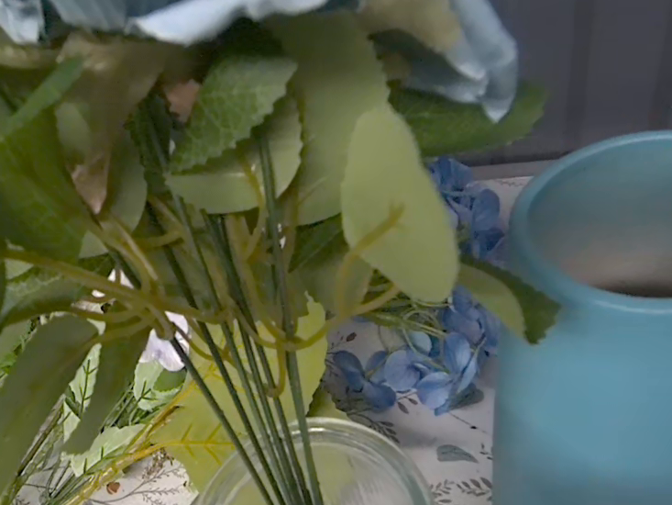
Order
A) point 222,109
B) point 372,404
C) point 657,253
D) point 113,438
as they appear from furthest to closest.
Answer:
point 372,404 → point 113,438 → point 657,253 → point 222,109

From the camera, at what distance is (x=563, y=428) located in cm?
20.8

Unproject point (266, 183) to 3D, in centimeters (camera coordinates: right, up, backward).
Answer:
(-1.6, 1.3, -13.2)

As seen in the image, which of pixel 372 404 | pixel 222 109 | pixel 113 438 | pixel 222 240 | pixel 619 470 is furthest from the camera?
pixel 372 404

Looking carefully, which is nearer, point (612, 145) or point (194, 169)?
point (194, 169)

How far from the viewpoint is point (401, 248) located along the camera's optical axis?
0.405 feet

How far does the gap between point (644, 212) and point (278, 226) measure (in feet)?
0.457

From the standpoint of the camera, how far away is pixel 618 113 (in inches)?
21.79

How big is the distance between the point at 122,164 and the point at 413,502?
0.350 ft

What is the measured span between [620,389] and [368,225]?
0.334 ft

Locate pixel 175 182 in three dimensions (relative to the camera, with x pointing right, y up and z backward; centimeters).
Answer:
(-3.5, 1.4, -12.7)

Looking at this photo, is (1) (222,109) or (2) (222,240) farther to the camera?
(2) (222,240)

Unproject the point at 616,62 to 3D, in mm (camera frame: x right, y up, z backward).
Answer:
(197, 127, -528)

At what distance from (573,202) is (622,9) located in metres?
0.338

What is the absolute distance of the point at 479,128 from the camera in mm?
150

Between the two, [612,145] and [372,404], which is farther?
[372,404]

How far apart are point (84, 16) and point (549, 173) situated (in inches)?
6.26

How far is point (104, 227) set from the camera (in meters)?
0.118

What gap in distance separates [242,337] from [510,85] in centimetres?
7.7

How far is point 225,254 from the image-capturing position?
13.9cm

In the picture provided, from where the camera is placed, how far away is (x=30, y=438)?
0.126 metres

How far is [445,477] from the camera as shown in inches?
14.80

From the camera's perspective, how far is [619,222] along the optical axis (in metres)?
0.230
